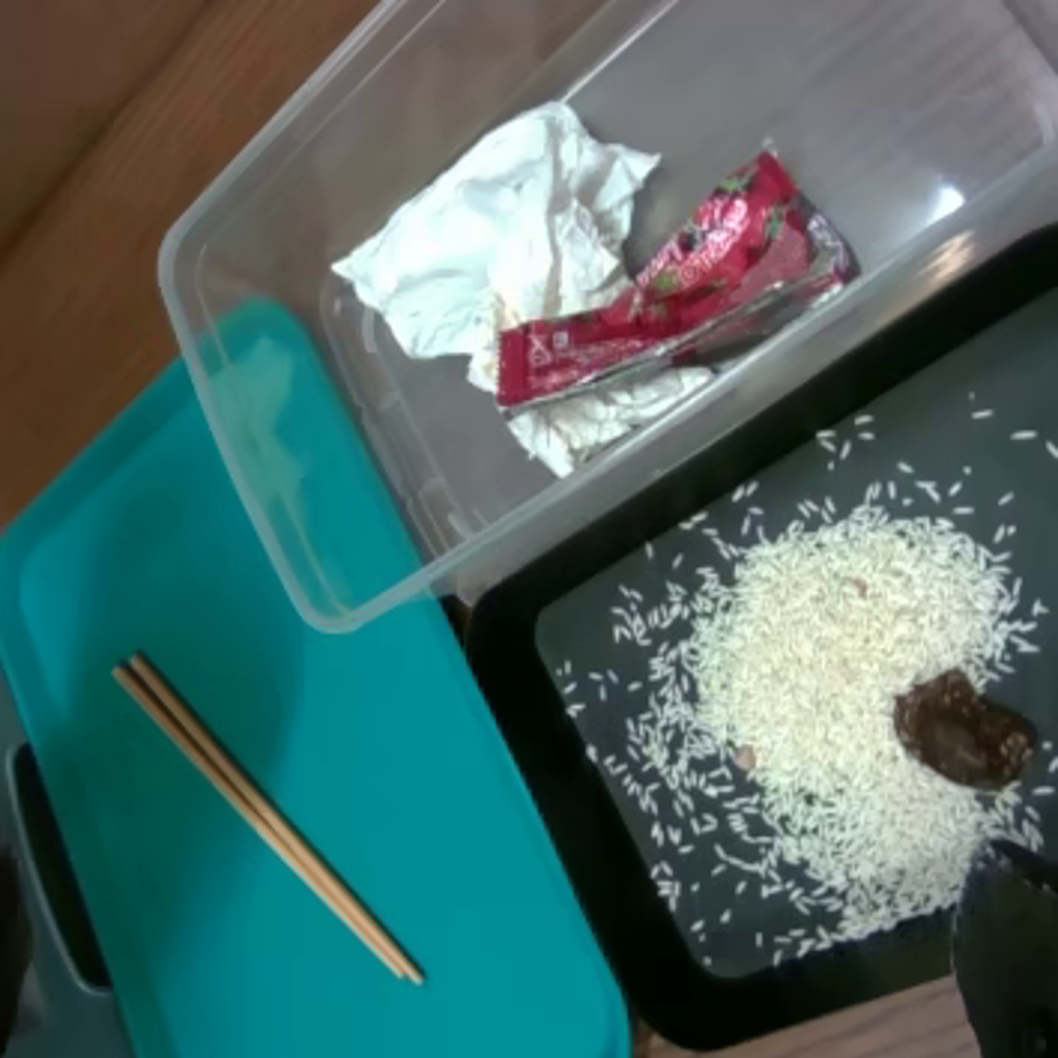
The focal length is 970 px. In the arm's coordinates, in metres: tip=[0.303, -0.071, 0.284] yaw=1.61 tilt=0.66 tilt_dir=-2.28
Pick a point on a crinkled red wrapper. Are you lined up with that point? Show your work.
Crinkled red wrapper: at (757, 243)
Spot straight below the gripper: (891, 637)
Error right in the image ≈ -0.045 m
Error up in the image ≈ 0.141 m
Image right, in the arm's axes = (cos(yaw), sin(yaw)) = (cos(1.61), sin(1.61)) = (-0.039, 0.999)
Image up, in the arm's axes = (-sin(yaw), cos(yaw)) = (-0.999, -0.039)
Move = error right × image right + error up × image up = -0.045 × (-0.039, 0.999) + 0.141 × (-0.999, -0.039) = (-0.139, -0.050) m
Goal = tip + move = (0.303, -0.071) + (-0.139, -0.050) = (0.164, -0.121) m
Distance to move = √((-0.139)² + (-0.050)²) = 0.148 m
Lined up (within 0.02 m)? 0.148 ≥ 0.02, so no
